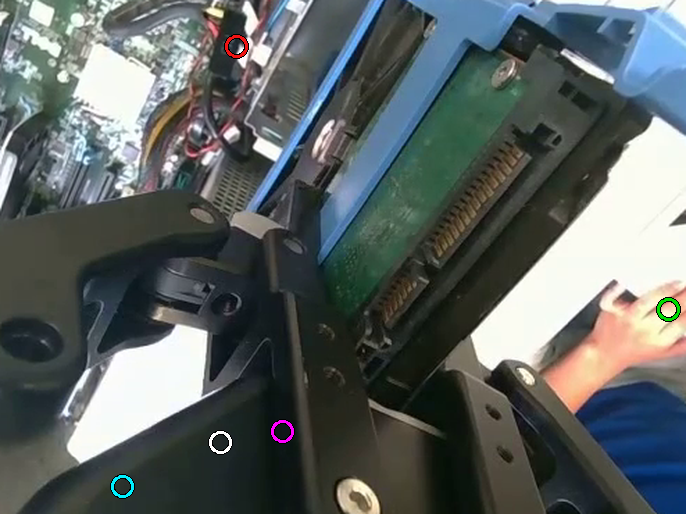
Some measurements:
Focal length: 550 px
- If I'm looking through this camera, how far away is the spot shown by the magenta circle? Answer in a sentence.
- The camera is separated from the spot shown by the magenta circle by 75 millimeters.
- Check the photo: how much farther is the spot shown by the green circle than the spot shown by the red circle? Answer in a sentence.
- From the viewpoint, the spot shown by the green circle is farther than the spot shown by the red circle by approximately 308 millimeters.
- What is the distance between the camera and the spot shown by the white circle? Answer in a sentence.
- The image puts the spot shown by the white circle at a depth of 72 millimeters.
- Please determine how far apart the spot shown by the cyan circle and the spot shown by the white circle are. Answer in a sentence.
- The direct distance between the spot shown by the cyan circle and the spot shown by the white circle works out to 14 millimeters.
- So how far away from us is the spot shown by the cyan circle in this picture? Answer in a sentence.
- From where the picture was taken, the spot shown by the cyan circle is about 60 millimeters away.
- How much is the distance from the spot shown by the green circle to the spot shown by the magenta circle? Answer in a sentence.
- The straight-line distance between the spot shown by the green circle and the spot shown by the magenta circle is 681 millimeters.
